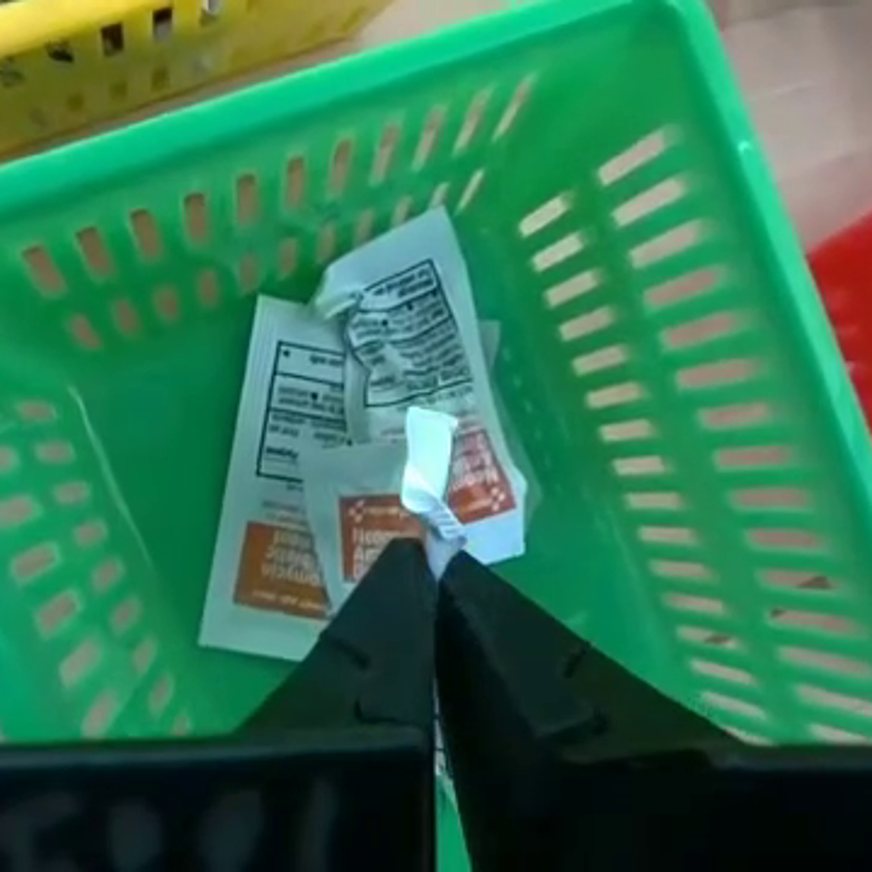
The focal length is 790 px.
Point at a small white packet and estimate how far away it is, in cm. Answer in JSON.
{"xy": [267, 604], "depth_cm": 14.1}
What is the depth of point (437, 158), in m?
0.122
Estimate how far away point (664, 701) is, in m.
0.065
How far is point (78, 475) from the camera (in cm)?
13.2
